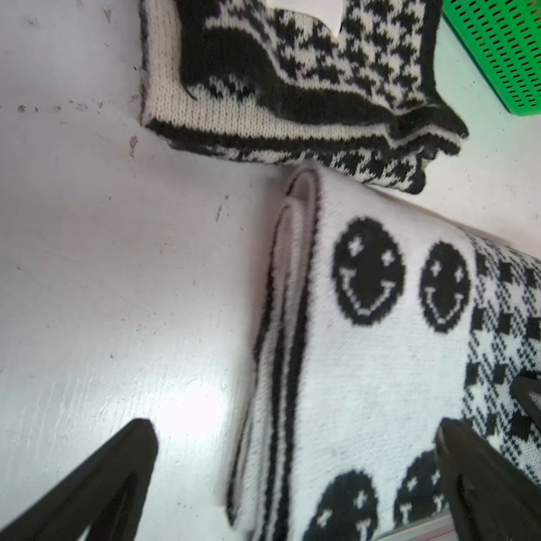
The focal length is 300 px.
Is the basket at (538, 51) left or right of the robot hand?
Right
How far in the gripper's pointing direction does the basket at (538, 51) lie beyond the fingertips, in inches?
10.3 inches
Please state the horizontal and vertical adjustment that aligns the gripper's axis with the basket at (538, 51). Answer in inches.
Right 8.7 inches, up 5.0 inches
